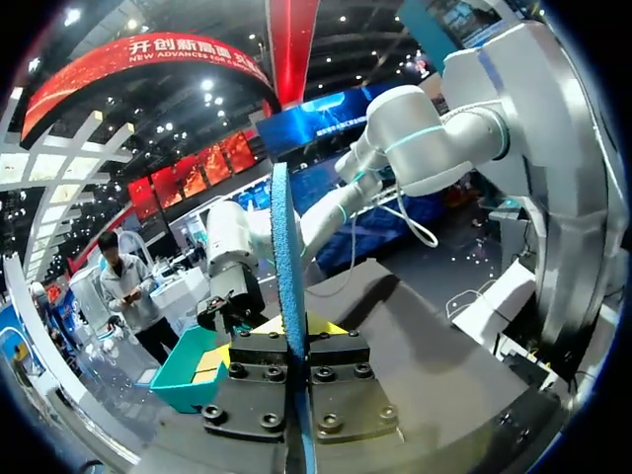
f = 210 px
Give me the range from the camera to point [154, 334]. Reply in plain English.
Point [154, 334] is at a depth of 126.2 cm.

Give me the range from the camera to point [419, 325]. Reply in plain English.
Point [419, 325] is at a depth of 49.0 cm.

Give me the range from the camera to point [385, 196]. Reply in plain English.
Point [385, 196] is at a depth of 247.4 cm.

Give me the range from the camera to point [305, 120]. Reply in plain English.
Point [305, 120] is at a depth of 218.2 cm.

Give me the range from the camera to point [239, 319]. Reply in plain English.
Point [239, 319] is at a depth of 26.4 cm.

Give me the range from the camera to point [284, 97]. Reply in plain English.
Point [284, 97] is at a depth of 440.1 cm.

